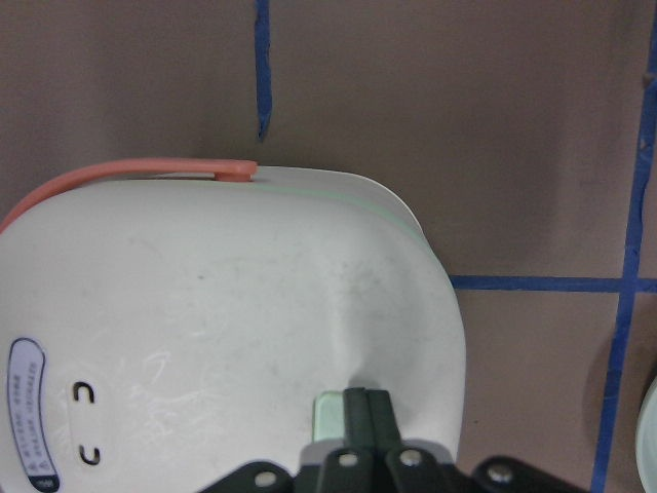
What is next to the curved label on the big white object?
Two small black curved marks
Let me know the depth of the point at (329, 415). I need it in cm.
~16 cm.
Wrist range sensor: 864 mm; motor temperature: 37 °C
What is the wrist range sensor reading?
The wrist range sensor reads 864 mm.
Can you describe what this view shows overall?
A large white object with rounded corners and a reddish-orange handle fills the lower left, with a dark gripper reaching in from the bottom. Strips of blue tape mark lines on the flat surface around it, and part of a pale rounded object shows at the right edge.
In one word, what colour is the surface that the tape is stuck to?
Brown
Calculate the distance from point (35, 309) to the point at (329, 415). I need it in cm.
~11 cm.
